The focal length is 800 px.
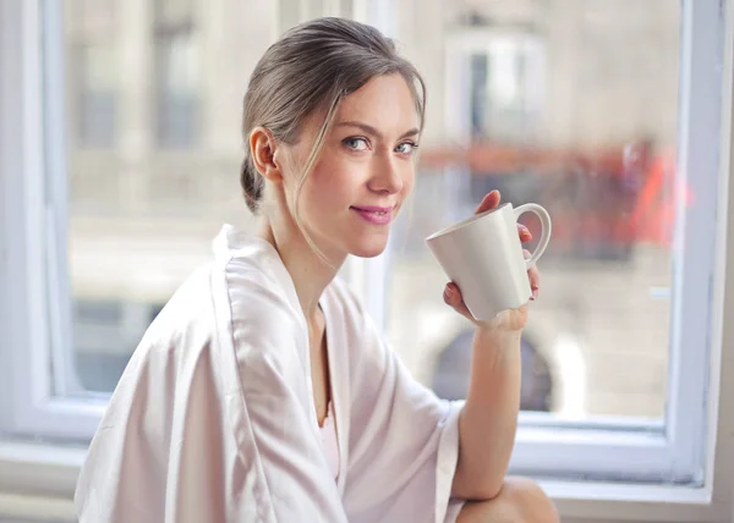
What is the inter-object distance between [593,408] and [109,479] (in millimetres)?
917

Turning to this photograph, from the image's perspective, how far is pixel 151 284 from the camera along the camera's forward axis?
161 cm

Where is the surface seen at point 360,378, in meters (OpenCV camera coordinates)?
(-0.01, 0.18, 1.20)

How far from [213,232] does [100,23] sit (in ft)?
1.50

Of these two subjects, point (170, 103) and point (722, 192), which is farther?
point (170, 103)

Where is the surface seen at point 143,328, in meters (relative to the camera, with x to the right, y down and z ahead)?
(-0.46, 0.14, 1.62)

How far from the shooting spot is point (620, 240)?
1421mm

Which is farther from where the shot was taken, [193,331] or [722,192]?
[722,192]

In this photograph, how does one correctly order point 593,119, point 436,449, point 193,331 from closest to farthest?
point 193,331 < point 436,449 < point 593,119

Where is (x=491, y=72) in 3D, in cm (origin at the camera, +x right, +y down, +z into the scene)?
(22, -33, 141)

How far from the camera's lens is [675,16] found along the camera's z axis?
134 cm

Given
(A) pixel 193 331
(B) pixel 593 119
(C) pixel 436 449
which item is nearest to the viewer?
(A) pixel 193 331

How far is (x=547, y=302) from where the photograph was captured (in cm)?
150

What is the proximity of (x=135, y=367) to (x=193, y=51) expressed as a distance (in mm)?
774

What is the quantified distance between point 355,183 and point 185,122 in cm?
71

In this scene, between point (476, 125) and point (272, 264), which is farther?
point (476, 125)

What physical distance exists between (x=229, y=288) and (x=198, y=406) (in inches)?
5.5

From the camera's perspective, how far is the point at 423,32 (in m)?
1.42

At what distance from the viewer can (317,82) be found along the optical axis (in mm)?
923

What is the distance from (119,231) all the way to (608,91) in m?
0.97

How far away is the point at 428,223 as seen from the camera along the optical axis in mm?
1478

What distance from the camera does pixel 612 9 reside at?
1.37 m

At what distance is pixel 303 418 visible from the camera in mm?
888
